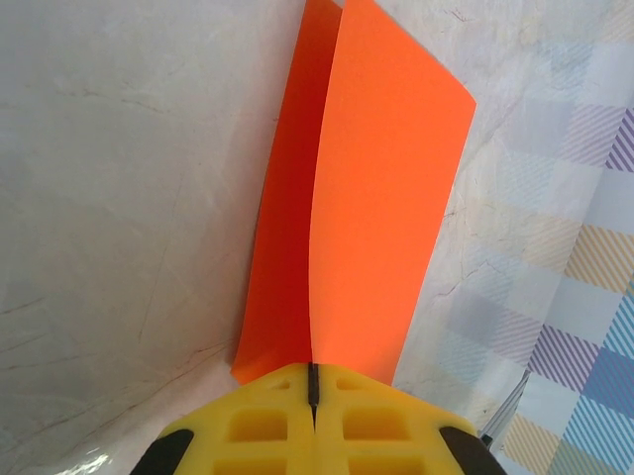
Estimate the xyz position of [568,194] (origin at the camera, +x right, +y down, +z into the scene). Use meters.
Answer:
(0.257, -0.044, 0.385)

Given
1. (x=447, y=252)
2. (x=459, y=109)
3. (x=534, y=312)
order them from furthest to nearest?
(x=534, y=312) → (x=447, y=252) → (x=459, y=109)

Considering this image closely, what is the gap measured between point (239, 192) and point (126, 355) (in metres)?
0.041

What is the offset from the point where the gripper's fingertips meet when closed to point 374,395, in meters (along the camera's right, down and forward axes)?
(0.011, -0.006, -0.020)

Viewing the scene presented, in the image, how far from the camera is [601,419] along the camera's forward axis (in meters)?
0.605

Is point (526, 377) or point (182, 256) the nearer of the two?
point (182, 256)

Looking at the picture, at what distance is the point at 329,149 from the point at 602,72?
0.349m

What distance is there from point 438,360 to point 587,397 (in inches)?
21.84

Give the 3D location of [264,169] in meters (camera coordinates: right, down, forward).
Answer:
(-0.011, -0.016, 0.088)

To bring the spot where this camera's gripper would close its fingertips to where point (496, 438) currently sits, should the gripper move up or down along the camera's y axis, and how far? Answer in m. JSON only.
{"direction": "down", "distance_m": 0.273}

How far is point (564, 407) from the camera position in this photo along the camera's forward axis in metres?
0.638

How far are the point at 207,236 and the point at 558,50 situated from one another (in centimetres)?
23.5

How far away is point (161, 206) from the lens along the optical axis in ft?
0.239

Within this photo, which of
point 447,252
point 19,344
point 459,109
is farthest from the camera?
point 447,252

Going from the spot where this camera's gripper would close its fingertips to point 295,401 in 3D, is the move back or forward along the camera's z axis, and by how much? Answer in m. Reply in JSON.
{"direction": "back", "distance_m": 0.022}

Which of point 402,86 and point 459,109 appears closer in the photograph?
point 402,86

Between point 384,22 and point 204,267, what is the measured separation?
7.7 centimetres

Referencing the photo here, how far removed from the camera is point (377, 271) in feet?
0.463

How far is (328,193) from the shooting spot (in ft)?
0.348

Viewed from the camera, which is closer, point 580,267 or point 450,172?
point 450,172

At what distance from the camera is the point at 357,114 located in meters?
0.104

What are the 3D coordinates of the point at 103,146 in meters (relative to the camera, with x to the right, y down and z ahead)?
(-0.034, -0.015, 0.062)

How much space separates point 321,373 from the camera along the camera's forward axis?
3.23 inches

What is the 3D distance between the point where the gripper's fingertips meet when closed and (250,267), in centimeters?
3.2

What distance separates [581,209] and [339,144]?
513mm

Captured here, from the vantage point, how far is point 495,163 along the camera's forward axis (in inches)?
7.91

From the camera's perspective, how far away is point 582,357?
61.6 centimetres
